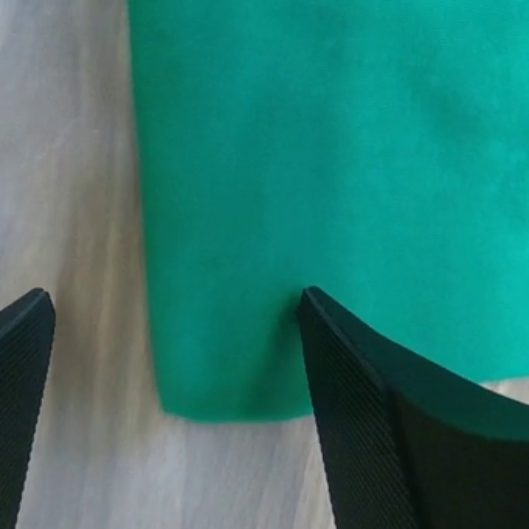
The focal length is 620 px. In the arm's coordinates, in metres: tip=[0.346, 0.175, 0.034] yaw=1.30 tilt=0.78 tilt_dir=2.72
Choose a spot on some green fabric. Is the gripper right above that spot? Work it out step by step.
Green fabric: pixel (411, 55)
Spot straight below the gripper: (168, 290)
Offset right in the picture ≈ 0.066 m
Offset up in the picture ≈ 0.061 m
Picture right, in the arm's axes = (cos(yaw), sin(yaw)) = (cos(1.30), sin(1.30)) = (0.267, 0.964)
Picture up, in the arm's axes = (-sin(yaw), cos(yaw)) = (-0.964, 0.267)
Move = offset right · picture right + offset up · picture up = 0.066 · (0.267, 0.964) + 0.061 · (-0.964, 0.267) = (-0.041, 0.080) m
New position = tip + move = (0.346, 0.175) + (-0.041, 0.080) = (0.305, 0.255) m
Length of the move = √((-0.041)² + 0.080²) = 0.090 m
Lined up (within 0.02 m)? 0.090 ≥ 0.02, so no
